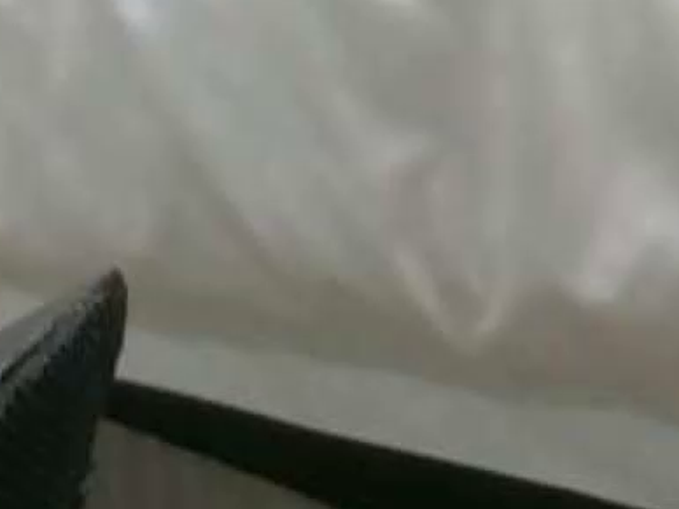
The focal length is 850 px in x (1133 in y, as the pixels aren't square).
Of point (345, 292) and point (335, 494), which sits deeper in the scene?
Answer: point (335, 494)
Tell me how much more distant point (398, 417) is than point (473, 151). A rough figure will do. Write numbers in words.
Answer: seventy-five millimetres
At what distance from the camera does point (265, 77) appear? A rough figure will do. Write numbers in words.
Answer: three hundred eighty-one millimetres
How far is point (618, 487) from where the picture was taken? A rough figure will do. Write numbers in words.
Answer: three hundred eighty-nine millimetres
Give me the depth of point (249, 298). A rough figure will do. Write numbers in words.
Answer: four hundred nineteen millimetres
